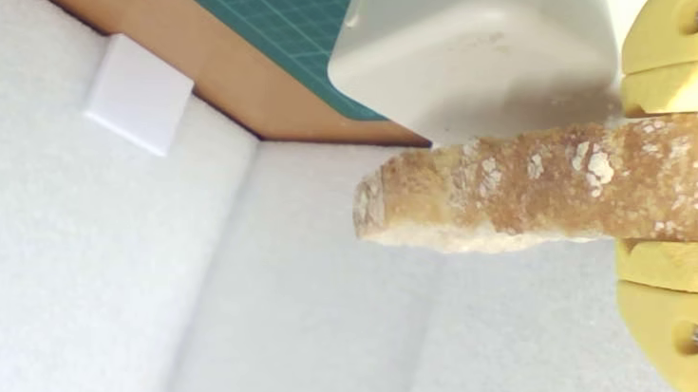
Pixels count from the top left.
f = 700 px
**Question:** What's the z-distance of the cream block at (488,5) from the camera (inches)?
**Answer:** about 9.3 in

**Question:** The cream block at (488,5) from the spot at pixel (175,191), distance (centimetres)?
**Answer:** about 38.4 cm

